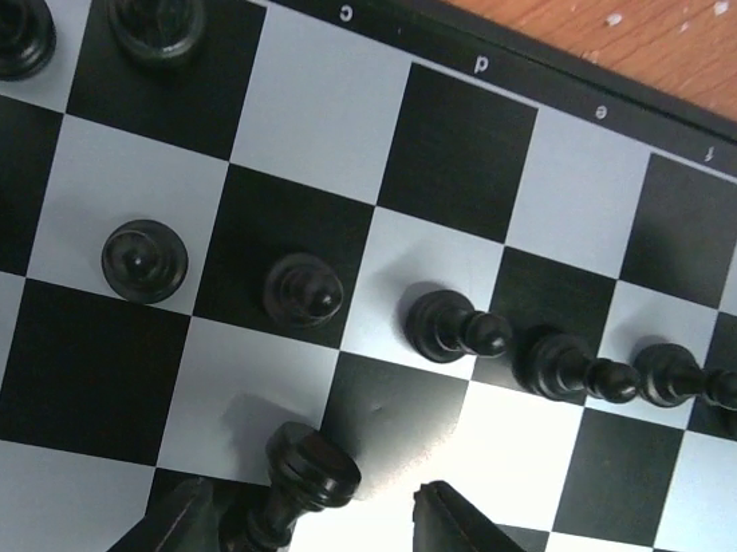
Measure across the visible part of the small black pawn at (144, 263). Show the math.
Real span ≈ 1.5 cm
Edge pixels: (144, 220), (144, 303)
Span in the image = 303 − 220 = 83 px
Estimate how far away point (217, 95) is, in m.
0.103
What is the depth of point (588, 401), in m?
0.126
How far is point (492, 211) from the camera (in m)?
0.117
